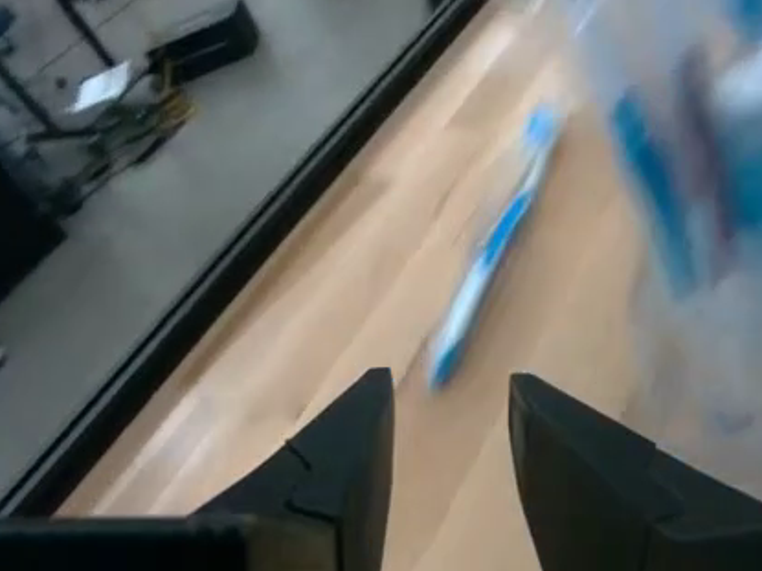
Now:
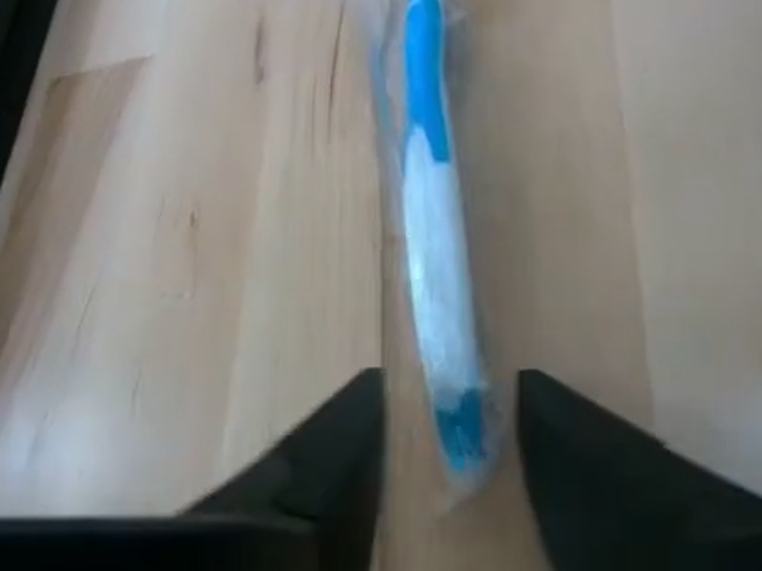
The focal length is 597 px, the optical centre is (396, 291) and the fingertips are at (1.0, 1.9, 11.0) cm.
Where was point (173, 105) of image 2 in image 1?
[392, 210]
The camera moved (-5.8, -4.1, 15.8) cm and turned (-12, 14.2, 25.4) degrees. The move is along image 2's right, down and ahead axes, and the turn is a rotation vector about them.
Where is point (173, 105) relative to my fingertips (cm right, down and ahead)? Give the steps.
In image 1: (392, 210)
Lens distortion: small, but the parallax is too slight for a reliable depth
Depth by eye ≈ 17.2 cm
Right of the camera = (x - centre x) × depth / focal length = (173 - 396) × 17.2 / 597 = -6.4 cm
Down from the camera = (y - centre y) × depth / focal length = (105 - 291) × 17.2 / 597 = -5.4 cm
Offset = (right, down, depth) - fingertips = (-6.4, -5.4, 17.2) - (1.0, 1.9, 11.0) = (-7.4, -7.3, 6.2) cm
Between the fingers? no
